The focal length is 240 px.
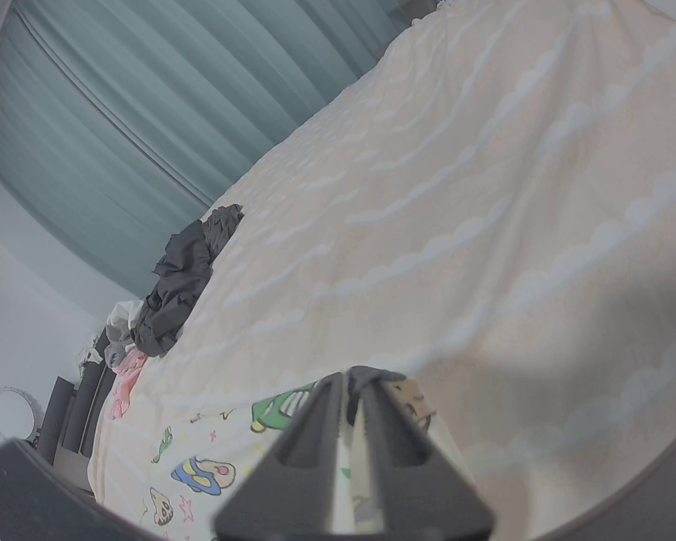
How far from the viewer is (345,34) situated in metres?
0.93

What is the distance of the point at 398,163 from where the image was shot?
27.1cm

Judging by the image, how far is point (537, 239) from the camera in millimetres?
120

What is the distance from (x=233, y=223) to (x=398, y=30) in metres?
1.36

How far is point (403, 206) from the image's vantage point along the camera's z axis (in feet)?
0.74

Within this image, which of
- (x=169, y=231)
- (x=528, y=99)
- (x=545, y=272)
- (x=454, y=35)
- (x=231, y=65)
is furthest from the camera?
(x=169, y=231)

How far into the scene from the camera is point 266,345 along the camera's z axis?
0.834ft

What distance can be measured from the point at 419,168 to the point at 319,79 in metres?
1.25

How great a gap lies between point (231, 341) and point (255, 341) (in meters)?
0.06

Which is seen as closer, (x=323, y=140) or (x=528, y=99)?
(x=528, y=99)

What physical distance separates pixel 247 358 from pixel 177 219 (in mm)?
1802

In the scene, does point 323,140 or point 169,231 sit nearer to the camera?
point 323,140

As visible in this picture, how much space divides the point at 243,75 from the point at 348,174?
1227 mm

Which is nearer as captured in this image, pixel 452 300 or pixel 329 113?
pixel 452 300

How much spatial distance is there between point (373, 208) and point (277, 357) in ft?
0.60

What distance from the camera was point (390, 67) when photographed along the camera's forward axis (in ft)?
1.32

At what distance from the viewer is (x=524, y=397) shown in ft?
0.31

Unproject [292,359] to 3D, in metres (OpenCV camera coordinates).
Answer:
(-0.042, 0.082, 0.218)

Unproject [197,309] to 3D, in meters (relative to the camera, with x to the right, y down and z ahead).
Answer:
(-0.296, 0.087, 0.474)

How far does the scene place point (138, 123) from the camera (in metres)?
1.08

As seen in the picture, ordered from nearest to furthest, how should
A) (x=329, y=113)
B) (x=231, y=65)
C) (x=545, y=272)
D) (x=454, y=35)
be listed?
(x=545, y=272), (x=454, y=35), (x=329, y=113), (x=231, y=65)

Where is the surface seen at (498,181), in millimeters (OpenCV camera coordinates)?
(122, -65, 154)

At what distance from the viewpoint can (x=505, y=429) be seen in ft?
0.31
